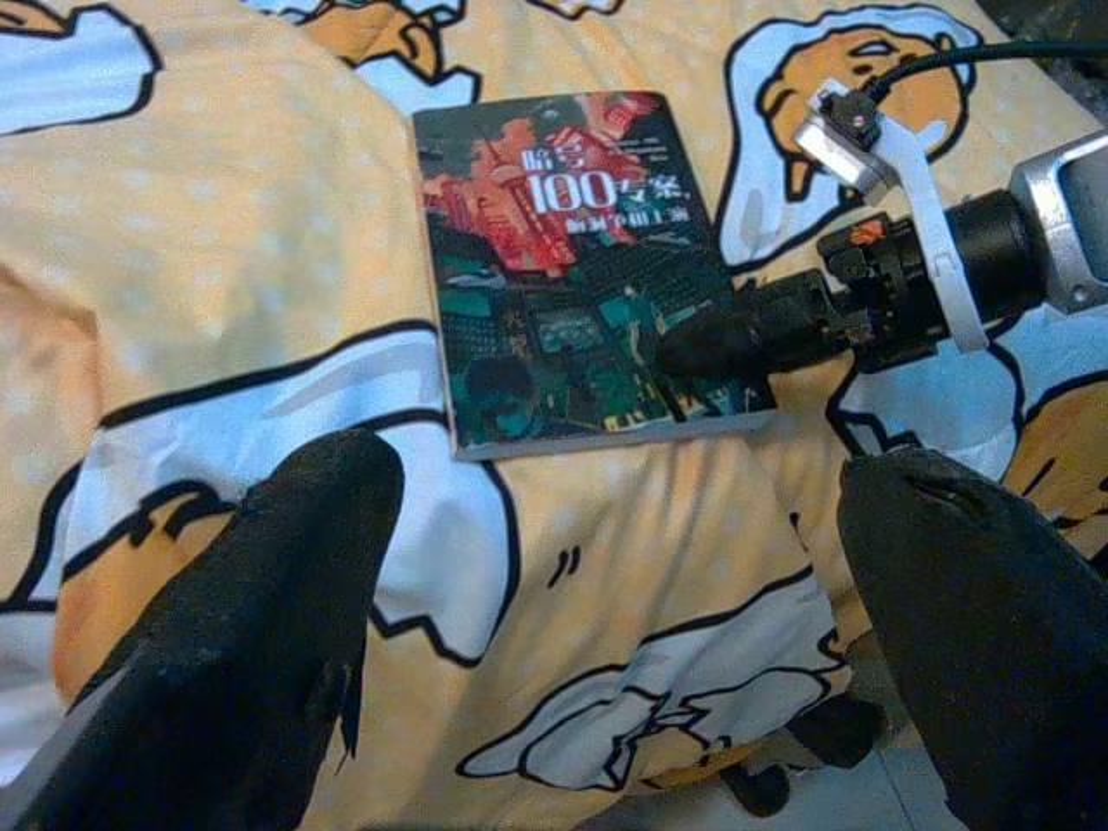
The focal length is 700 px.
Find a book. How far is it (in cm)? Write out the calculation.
Pixel: (575, 251)
Endpoints: (435, 288), (717, 254)
Apparent size = √((717 − 435)² + (288 − 254)²) = 284 px
Actual size ≈ 13.7 cm
Distance from the camera = focal length × actual size / apparent size = 700 × 13.7 / 284 = 33.8 cm
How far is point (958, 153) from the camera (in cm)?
38.5
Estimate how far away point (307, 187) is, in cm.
33.0
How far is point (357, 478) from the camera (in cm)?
8.7
